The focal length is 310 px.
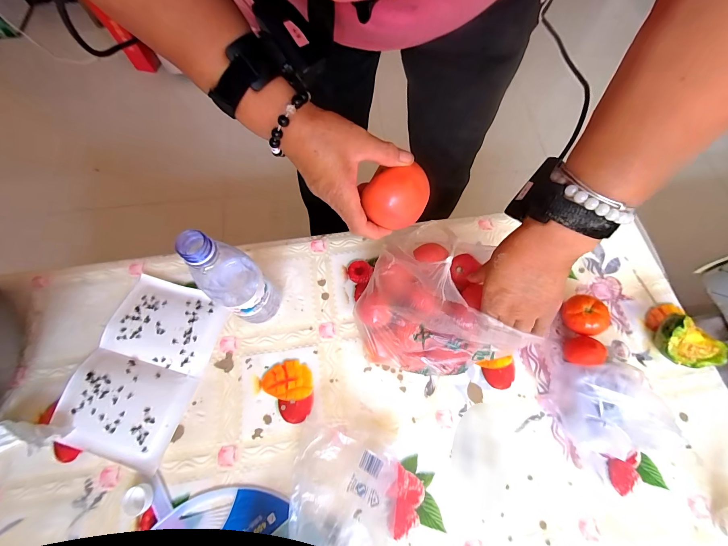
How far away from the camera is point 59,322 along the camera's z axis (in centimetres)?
48.1

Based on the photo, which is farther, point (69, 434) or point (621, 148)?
point (69, 434)

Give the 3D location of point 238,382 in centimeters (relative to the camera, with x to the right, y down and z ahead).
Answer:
(-18.1, 15.9, 44.4)

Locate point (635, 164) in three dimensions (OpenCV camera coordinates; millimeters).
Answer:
(200, -80, 226)

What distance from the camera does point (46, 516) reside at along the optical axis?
38.5 cm

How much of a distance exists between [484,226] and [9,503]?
30.72 inches

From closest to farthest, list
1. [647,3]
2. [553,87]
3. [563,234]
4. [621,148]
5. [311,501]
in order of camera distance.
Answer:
[621,148] → [563,234] → [311,501] → [553,87] → [647,3]

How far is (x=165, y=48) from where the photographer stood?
244mm

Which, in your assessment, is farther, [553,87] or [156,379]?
[553,87]

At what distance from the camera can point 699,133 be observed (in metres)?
0.21

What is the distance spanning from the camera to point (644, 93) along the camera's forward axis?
213mm

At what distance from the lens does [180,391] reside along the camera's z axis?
0.44 meters

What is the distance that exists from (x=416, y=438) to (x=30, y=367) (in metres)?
0.56

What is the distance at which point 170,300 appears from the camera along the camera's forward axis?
1.592 ft

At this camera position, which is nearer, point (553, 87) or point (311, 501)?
point (311, 501)

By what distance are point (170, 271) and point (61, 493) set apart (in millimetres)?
314

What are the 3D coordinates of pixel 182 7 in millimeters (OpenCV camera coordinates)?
(-132, -193, 223)

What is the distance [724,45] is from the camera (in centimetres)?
18.2

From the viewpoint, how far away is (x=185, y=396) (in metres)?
0.43

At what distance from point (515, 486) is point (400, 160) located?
43.6 centimetres

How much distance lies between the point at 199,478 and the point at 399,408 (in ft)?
0.92

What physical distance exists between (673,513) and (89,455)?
0.77 metres

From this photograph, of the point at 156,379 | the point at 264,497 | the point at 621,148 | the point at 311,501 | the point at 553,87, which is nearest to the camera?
the point at 621,148
